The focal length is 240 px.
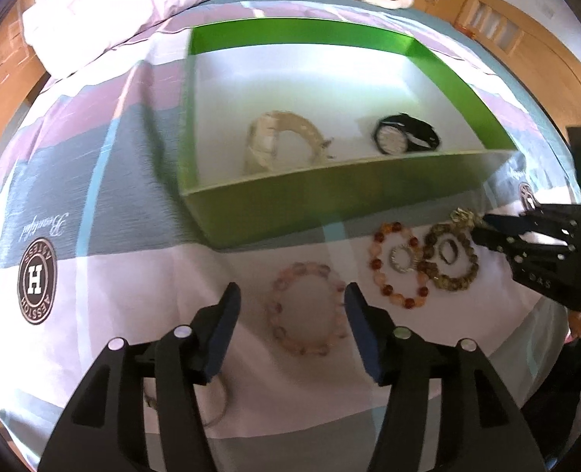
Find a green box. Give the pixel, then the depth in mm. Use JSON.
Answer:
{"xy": [330, 197], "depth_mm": 124}

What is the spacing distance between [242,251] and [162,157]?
0.357ft

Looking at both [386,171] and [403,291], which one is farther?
[403,291]

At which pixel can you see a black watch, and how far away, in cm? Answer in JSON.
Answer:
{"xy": [405, 136], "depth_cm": 16.7}

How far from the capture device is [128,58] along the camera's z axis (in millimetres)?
235

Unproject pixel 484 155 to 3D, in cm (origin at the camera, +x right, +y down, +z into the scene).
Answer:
(14.3, -5.7, 12.2)

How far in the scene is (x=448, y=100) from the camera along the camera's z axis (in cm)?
19.8

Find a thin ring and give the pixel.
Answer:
[218,401]

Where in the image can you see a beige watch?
(280, 140)

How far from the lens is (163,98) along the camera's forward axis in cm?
19.9

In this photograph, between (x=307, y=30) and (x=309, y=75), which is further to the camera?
(x=309, y=75)

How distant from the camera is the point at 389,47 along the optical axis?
0.694 feet

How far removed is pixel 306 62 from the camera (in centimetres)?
22.2

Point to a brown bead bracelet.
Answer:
(450, 258)

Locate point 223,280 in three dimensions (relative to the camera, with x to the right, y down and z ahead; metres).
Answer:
(-0.042, 0.028, 0.142)

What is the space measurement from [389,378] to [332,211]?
0.339 feet

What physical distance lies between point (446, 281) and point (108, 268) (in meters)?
0.255

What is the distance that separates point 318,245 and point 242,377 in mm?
100

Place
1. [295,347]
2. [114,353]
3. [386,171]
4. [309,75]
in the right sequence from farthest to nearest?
[309,75]
[295,347]
[386,171]
[114,353]

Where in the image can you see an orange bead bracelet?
(399, 271)

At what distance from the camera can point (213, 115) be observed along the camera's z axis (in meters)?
0.192

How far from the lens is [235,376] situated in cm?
12.2

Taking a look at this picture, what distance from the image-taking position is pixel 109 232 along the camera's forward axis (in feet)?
0.469
